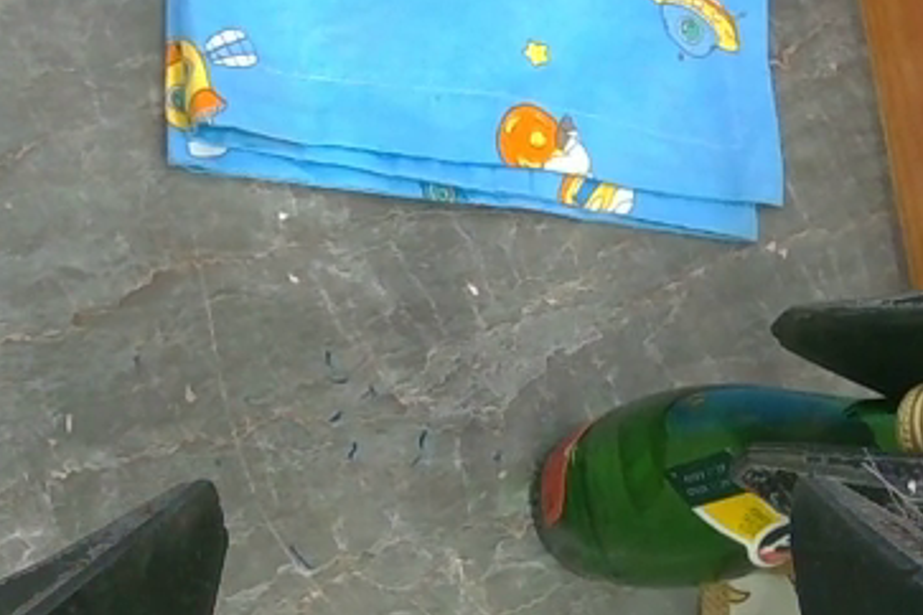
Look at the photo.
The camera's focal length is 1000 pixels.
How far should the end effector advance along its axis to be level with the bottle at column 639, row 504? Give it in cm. 9.2
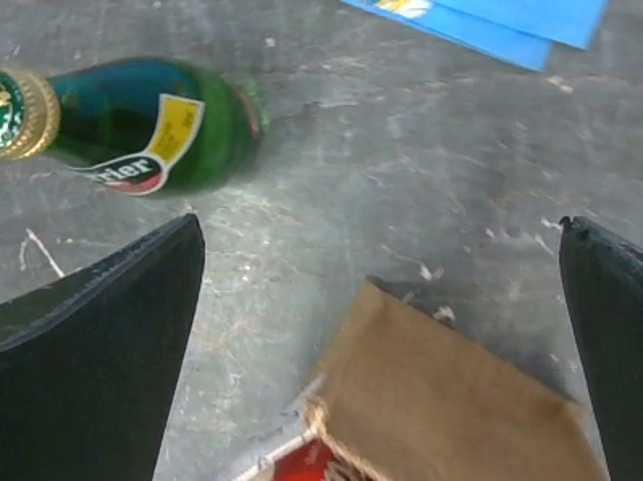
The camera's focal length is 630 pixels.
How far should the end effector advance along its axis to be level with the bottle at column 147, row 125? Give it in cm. 8.3
